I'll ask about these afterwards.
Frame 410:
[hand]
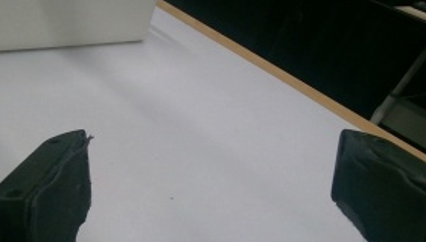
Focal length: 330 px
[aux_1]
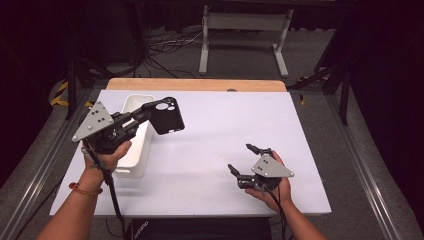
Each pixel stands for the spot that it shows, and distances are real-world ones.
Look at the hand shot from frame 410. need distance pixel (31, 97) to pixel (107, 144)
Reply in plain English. Approximately 8.3 cm.
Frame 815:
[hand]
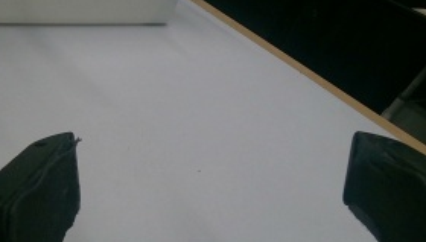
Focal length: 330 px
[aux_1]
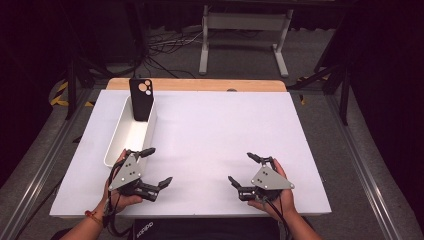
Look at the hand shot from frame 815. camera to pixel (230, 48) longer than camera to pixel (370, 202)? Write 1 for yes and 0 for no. 1
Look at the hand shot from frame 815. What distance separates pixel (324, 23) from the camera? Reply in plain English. 172.5 cm from the camera.
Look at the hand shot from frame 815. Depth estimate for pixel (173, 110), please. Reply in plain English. 29.9 cm or so.
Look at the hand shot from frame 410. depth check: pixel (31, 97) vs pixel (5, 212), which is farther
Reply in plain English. Pixel (31, 97), I'd say.
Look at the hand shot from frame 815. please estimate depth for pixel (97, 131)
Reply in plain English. It's roughly 24.0 cm from the lens.
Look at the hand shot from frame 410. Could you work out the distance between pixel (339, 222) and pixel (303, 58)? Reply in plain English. 174.8 cm
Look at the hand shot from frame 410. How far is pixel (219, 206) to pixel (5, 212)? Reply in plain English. About 19.5 cm.
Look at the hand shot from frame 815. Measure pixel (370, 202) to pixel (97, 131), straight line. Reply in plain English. Just about 19.6 cm.
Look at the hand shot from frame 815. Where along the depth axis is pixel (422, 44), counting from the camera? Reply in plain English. Looks like 175.1 cm.
